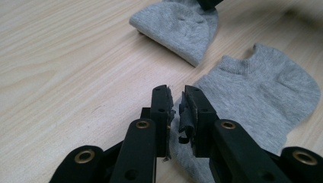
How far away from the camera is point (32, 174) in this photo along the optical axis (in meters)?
0.111

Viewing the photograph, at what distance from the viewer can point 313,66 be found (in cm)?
16.7

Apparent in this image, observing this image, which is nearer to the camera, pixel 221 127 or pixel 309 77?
pixel 221 127

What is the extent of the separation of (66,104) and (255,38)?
0.666 feet

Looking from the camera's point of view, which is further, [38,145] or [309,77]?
[309,77]

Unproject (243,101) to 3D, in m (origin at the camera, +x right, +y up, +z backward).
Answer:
(0.072, -0.009, -0.143)

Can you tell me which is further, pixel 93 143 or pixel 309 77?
pixel 309 77

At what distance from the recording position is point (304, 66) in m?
0.167

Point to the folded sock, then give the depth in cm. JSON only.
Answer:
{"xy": [177, 26], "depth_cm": 16.9}

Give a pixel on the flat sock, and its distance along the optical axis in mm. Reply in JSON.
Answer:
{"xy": [263, 99], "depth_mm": 146}

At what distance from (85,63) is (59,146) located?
0.256 feet

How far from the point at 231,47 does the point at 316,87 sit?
0.083 meters

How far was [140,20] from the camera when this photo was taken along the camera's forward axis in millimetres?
153

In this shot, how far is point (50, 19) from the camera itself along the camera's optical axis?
0.625ft

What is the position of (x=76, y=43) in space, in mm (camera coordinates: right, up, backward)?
(-90, 51, -173)

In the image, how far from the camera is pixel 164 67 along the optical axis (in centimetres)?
16.0

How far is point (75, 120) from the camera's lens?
0.431ft

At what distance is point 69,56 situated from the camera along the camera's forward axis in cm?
16.4
